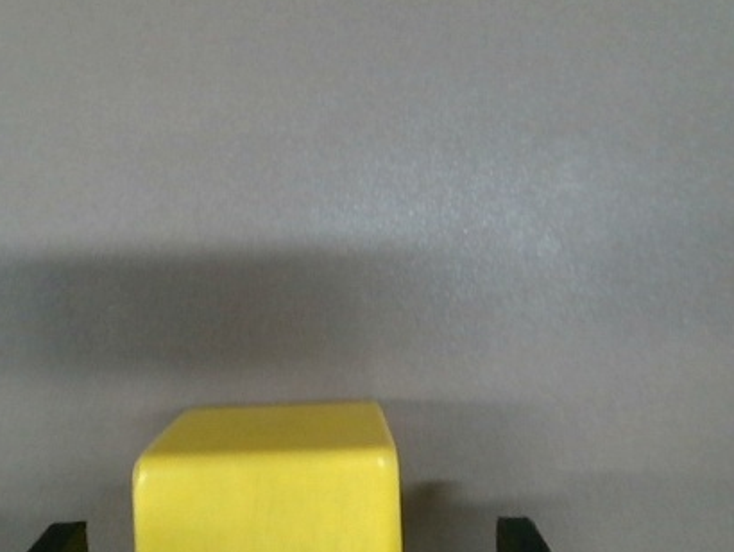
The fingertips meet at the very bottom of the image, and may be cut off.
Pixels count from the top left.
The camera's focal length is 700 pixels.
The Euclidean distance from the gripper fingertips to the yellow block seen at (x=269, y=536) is 4.0 cm.
